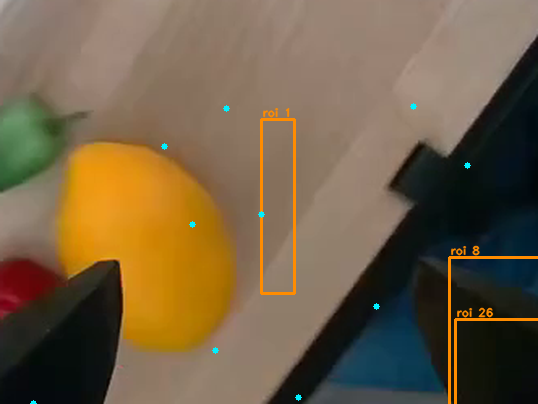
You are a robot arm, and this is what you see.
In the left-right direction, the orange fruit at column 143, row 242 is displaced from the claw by 3.1 cm left.
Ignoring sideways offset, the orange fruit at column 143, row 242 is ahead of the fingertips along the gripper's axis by 4.2 cm.
